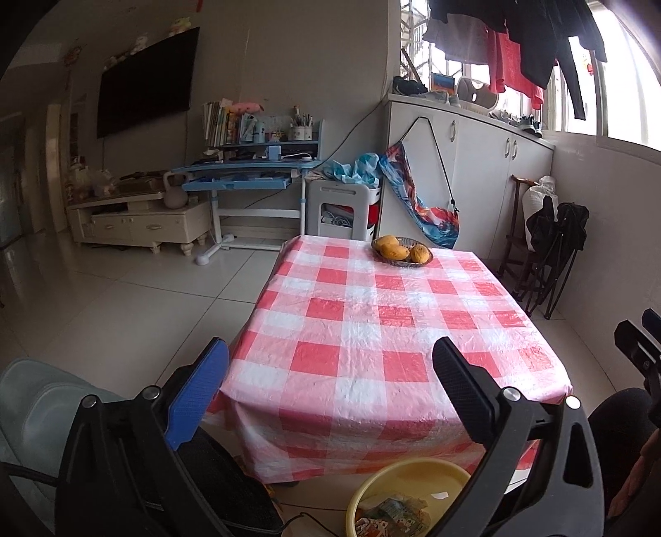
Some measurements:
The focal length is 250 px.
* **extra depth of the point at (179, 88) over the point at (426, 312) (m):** 0.84
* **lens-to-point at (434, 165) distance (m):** 1.24
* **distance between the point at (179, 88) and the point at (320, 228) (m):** 1.49
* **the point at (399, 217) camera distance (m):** 1.40
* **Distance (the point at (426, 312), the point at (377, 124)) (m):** 1.37
